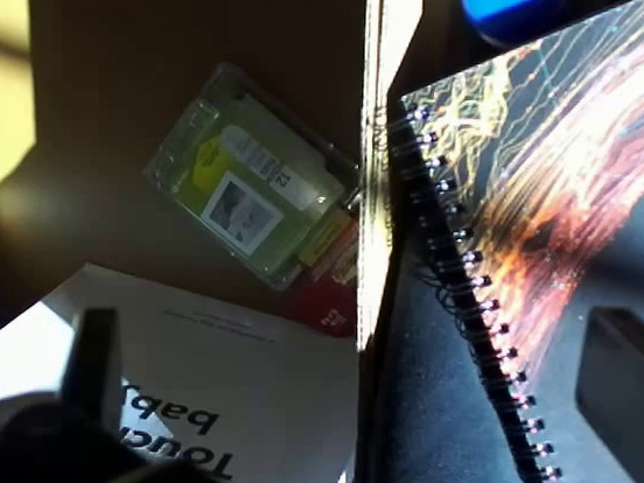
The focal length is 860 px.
Operator: The surface at [212, 453] is how far from the camera (millimetres)? No need to be exact.
Robot: 436 millimeters
Operator: Estimate the camera's range to the surface at [70, 191]. (in millimetres) No need to be exact.
Robot: 626 millimeters
Operator: Can you tell how far the small green package at [251, 190] is from the camera (millimetres)? No need to be exact.
Robot: 572 millimeters
Operator: Along the viewing direction, how far away is the surface at [135, 121] (millimetres)? No need to be exact.
Robot: 603 millimeters
Operator: How far apart, point to point, are the surface at [105, 156] and the small green package at [251, 190] (millimetres)? No need to be exact.
Robot: 121 millimeters
Operator: Does the surface at [105, 156] appear closer to the camera than the surface at [392, 274] in this picture? Yes or no?
Robot: No
Operator: Which of the surface at [615, 261] and the surface at [272, 314] is at the front, depth-wise?
Robot: The surface at [615, 261]
Operator: Distance of the surface at [615, 261] relative to the surface at [70, 191] (millimetres)? No need to be exact.
Robot: 439 millimeters
